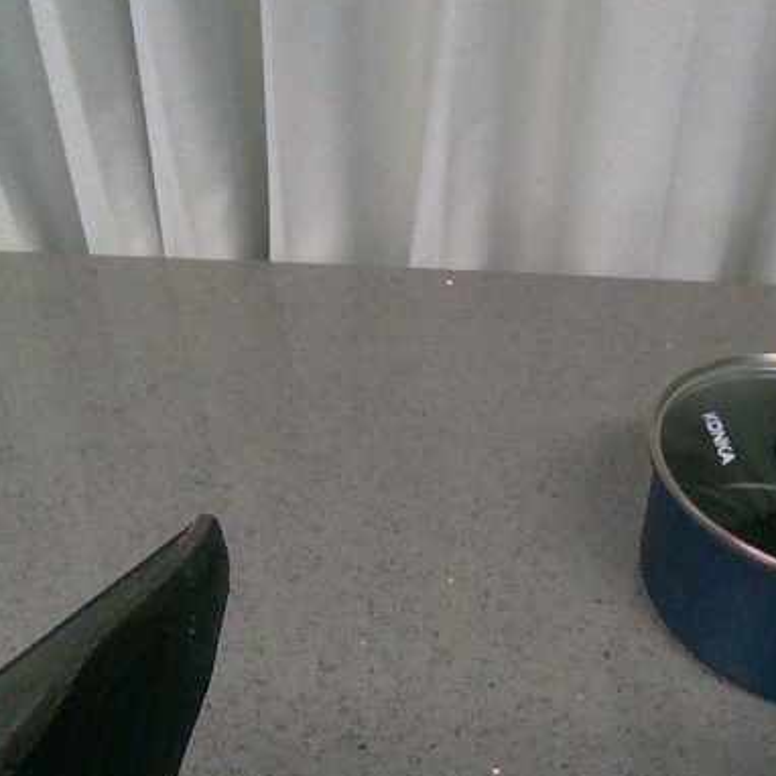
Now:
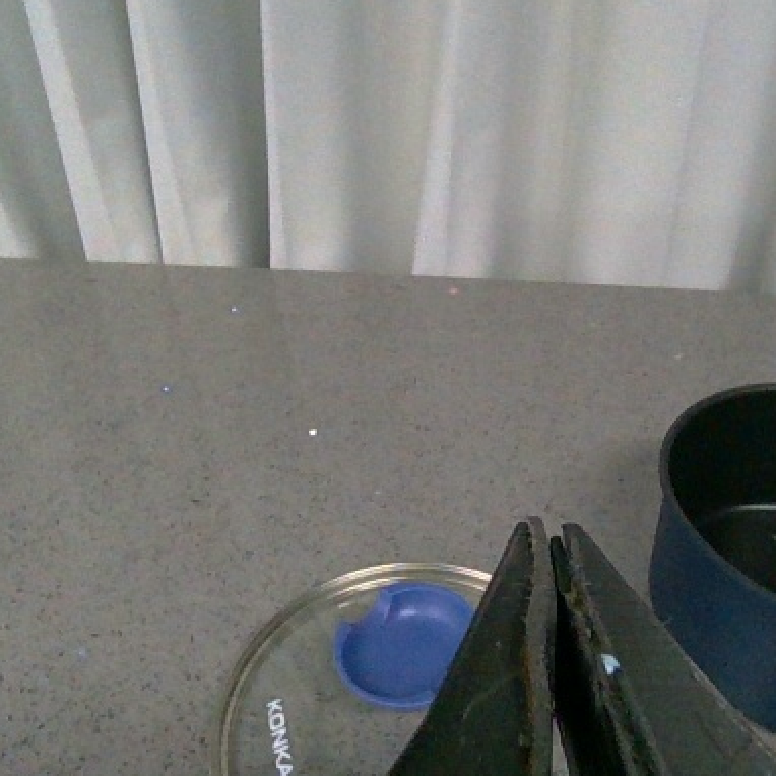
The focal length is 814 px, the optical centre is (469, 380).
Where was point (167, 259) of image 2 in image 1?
[169, 252]
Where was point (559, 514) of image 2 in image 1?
[553, 494]
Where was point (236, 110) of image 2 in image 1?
[236, 105]
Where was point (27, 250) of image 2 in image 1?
[30, 244]
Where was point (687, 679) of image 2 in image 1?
on the gripper
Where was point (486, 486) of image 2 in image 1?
[482, 467]
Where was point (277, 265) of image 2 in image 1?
[276, 257]
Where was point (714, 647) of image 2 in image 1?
[702, 614]
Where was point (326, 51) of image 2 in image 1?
[324, 47]
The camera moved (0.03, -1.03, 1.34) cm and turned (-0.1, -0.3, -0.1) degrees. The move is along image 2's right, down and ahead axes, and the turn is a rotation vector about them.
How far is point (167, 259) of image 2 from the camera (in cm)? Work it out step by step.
Same point in image 1: (169, 252)
Lens distortion: small
Without the rotation = (169, 252) rotated by (0.1, 0.3, 0.1) degrees = (174, 250)
Disparity in y = 250 - 259 = -9 px, too small to triangulate
Estimated depth ≈ 74.1 cm
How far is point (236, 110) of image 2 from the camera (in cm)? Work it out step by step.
Same point in image 1: (236, 105)
Lens distortion: small
Without the rotation = (236, 105) rotated by (0.1, 0.3, 0.1) degrees = (241, 103)
Disparity in y = 103 - 110 = -7 px, too small to triangulate
Estimated depth ≈ 68.5 cm
